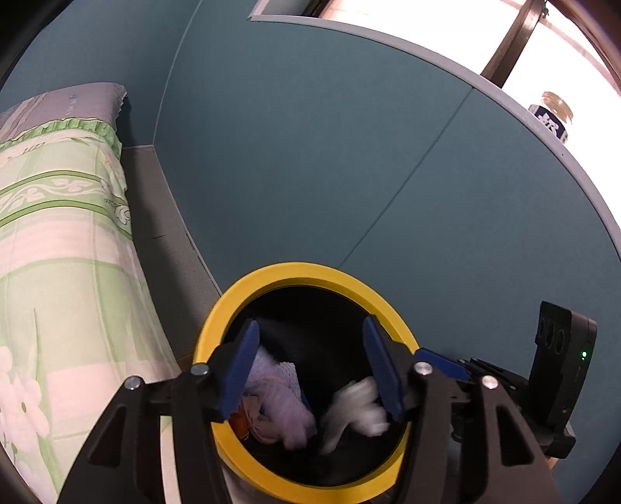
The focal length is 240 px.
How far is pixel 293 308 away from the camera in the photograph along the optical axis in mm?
297

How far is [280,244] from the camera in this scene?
540mm

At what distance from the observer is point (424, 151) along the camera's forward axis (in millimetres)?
285

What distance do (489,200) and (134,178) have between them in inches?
56.02

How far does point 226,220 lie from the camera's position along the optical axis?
684 millimetres

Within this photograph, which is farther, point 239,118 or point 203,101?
point 203,101

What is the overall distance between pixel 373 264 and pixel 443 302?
5.32 inches

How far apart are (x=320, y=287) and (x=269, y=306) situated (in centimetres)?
6.7

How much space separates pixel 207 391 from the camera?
0.069 m

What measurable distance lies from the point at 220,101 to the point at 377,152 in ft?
1.847

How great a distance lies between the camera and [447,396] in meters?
0.059

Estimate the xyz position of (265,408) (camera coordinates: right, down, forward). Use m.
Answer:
(-0.070, 0.224, 0.316)

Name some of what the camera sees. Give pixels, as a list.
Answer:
- purple foam (278, 403)

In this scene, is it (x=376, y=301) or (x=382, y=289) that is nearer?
(x=376, y=301)

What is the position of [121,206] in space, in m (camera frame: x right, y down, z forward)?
(-0.331, -0.101, 0.313)

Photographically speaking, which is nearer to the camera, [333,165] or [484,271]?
[484,271]

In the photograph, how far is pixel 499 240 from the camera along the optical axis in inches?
9.70

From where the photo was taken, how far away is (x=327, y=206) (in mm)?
427
